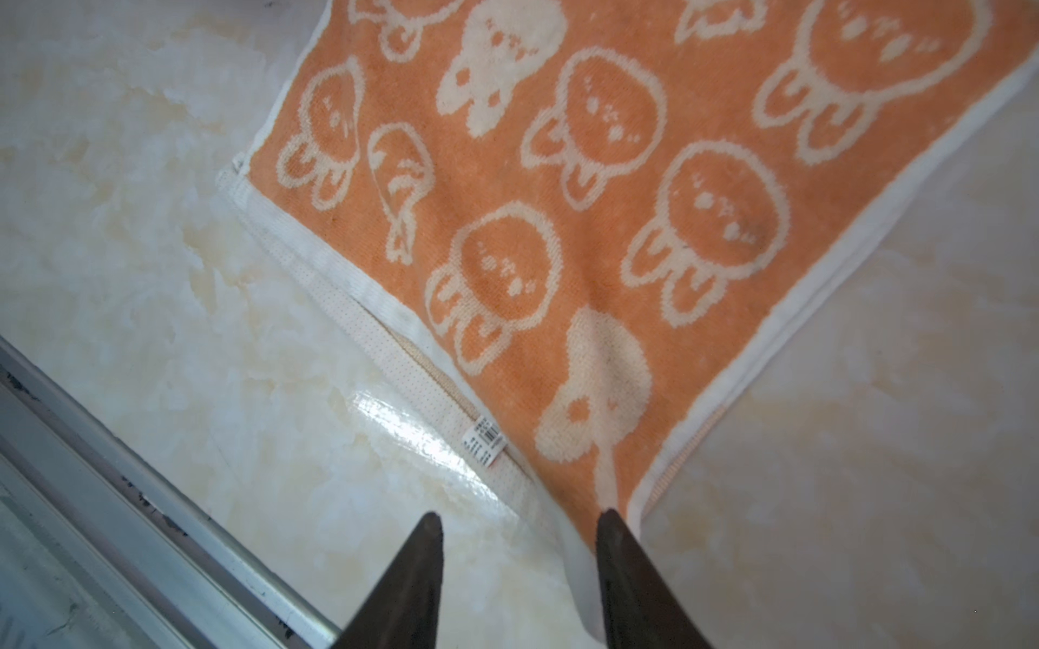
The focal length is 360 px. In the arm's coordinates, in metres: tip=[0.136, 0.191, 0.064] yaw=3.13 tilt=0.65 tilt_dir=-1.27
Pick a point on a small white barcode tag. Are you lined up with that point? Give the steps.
Small white barcode tag: pixel (485, 440)
Going straight down, the gripper lands at: (543, 478)
Gap right in the picture ≈ -0.024 m
Gap up in the picture ≈ 0.013 m
Picture right, in the arm's axes = (cos(yaw), sin(yaw)) = (cos(3.13), sin(3.13)) = (-1.000, 0.012)
Picture up, in the arm's axes = (-sin(yaw), cos(yaw)) = (-0.012, -1.000)
Move = gap right × picture right + gap up × picture up = -0.024 × (-1.000, 0.012) + 0.013 × (-0.012, -1.000) = (0.024, -0.013) m
Target = tip + move = (0.136, 0.191) + (0.024, -0.013) = (0.160, 0.178) m
Length of the move = √(0.024² + (-0.013)²) = 0.027 m
Lined up (within 0.02 m)? 0.027 ≥ 0.02, so no
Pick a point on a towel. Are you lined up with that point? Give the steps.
Towel: pixel (571, 197)
Going straight down, the gripper lands at: (543, 478)
Gap right in the picture ≈ 0.016 m
Gap up in the picture ≈ 0.102 m
Picture right, in the arm's axes = (cos(yaw), sin(yaw)) = (cos(3.13), sin(3.13)) = (-1.000, 0.012)
Picture up, in the arm's axes = (-sin(yaw), cos(yaw)) = (-0.012, -1.000)
Move = gap right × picture right + gap up × picture up = 0.016 × (-1.000, 0.012) + 0.102 × (-0.012, -1.000) = (-0.017, -0.102) m
Target = tip + move = (0.136, 0.191) + (-0.017, -0.102) = (0.119, 0.089) m
Length of the move = √((-0.017)² + (-0.102)²) = 0.103 m
Lined up (within 0.02 m)? 0.103 ≥ 0.02, so no
